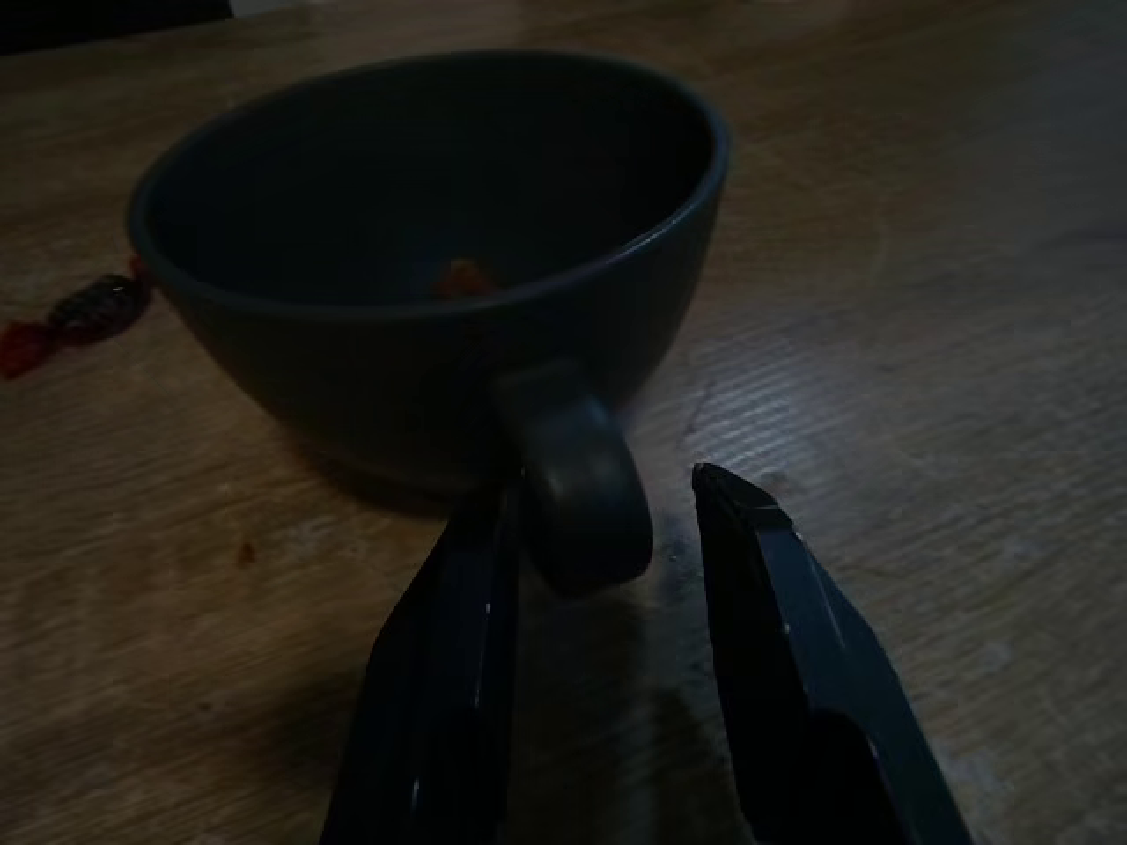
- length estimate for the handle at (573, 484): 3 cm
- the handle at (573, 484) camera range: 9 cm
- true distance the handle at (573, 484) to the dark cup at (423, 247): 11 cm
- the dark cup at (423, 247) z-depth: 18 cm
